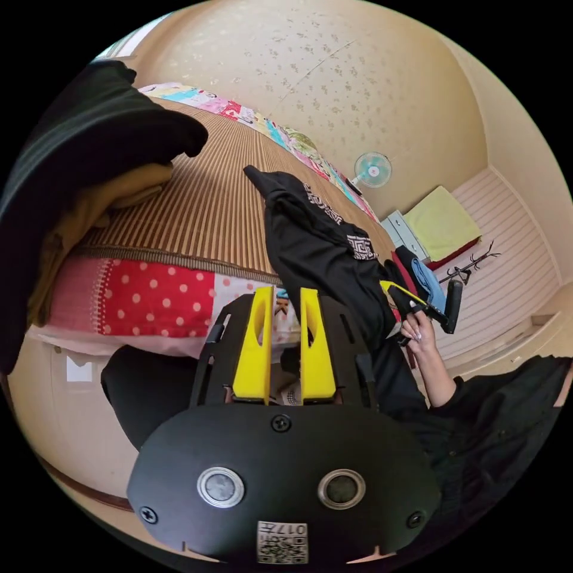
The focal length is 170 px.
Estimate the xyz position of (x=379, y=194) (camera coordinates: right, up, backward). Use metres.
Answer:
(1.323, 1.412, -2.000)

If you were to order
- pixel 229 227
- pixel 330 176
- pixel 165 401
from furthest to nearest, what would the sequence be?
pixel 330 176 > pixel 229 227 > pixel 165 401

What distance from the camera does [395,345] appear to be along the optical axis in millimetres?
614

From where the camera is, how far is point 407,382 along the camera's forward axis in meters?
0.455

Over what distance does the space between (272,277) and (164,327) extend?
6.25 inches

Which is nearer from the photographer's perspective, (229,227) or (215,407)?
(215,407)

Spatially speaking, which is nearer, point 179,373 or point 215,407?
point 215,407

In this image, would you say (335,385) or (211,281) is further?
(211,281)

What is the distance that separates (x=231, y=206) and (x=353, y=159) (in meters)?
2.088

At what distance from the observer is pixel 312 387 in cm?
6.3

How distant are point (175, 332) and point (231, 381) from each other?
0.139 m

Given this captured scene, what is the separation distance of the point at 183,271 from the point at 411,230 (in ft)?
9.440

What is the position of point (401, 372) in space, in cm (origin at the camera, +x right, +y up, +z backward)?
(41.5, -29.5, -49.0)

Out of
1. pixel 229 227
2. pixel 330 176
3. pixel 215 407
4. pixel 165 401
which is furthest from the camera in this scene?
pixel 330 176

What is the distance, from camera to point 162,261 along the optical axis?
0.152 m

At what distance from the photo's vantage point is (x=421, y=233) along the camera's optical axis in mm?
2041

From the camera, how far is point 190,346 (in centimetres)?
18.2

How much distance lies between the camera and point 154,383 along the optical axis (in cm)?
14.2

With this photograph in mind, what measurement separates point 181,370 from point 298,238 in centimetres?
29.9

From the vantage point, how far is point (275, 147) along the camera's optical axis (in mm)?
679

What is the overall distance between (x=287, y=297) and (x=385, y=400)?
1.576 ft

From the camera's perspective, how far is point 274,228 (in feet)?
0.952

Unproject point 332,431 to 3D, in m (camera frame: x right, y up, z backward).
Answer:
(0.015, -0.046, -0.043)
